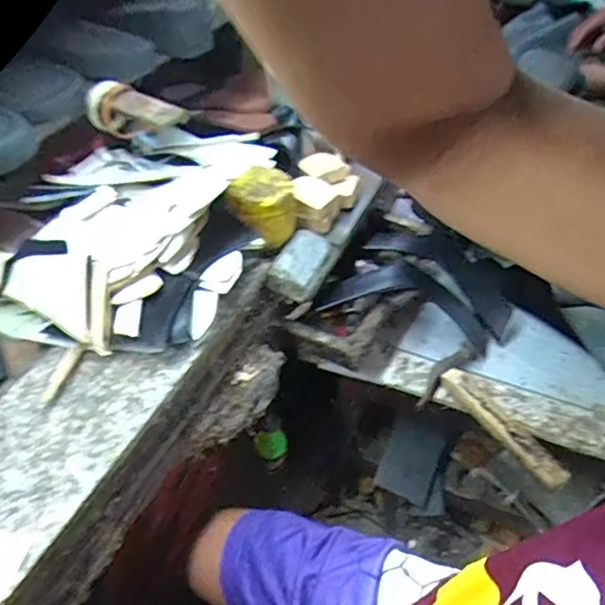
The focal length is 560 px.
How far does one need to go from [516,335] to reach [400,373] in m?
0.197

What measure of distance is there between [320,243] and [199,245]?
0.187 m

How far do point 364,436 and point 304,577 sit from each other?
1.627 ft

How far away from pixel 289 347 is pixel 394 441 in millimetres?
356

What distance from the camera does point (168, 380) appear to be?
0.616 meters

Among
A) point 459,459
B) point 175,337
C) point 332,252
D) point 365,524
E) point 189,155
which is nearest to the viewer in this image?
point 175,337

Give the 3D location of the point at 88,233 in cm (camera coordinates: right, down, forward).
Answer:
(-25.6, -8.2, 66.6)

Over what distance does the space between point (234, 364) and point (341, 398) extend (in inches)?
16.31

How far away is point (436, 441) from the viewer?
1.048 metres

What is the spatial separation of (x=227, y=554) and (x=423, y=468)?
48.4 centimetres

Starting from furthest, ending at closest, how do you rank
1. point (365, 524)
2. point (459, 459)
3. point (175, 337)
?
point (365, 524) > point (459, 459) > point (175, 337)

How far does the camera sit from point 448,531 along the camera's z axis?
1132mm

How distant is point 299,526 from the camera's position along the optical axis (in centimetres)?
68.4

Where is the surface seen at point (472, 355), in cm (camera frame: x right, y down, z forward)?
(25.6, 8.0, 83.7)

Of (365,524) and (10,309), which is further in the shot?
(365,524)

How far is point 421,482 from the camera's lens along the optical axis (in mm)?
1060

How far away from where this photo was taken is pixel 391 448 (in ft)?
3.471

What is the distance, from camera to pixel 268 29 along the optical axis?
0.229 m

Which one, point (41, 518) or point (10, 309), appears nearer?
point (41, 518)

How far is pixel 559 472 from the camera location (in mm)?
694

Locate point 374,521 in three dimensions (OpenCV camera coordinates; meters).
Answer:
(0.150, 0.458, 1.167)

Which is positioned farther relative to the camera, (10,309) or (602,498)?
(602,498)

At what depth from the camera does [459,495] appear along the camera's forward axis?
1032 mm
